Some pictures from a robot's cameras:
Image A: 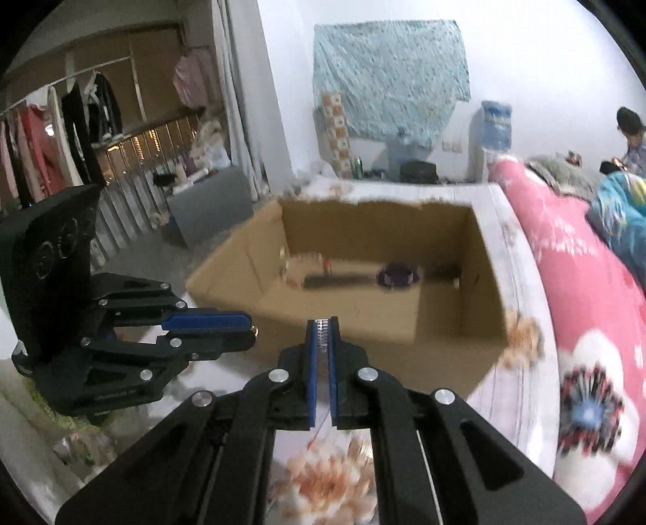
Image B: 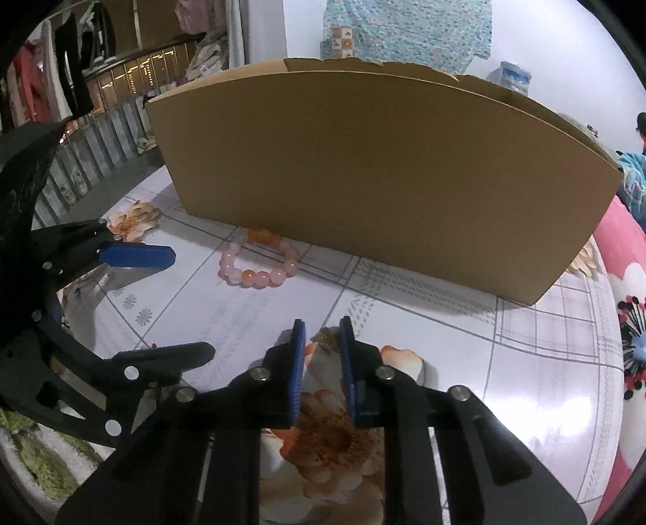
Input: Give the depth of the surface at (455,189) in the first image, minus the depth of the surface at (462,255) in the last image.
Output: 46cm
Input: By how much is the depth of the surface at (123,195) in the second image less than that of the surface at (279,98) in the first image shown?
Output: 27cm
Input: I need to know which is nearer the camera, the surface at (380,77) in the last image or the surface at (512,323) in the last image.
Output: the surface at (380,77) in the last image
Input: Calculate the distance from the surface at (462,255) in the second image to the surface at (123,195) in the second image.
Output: 183cm
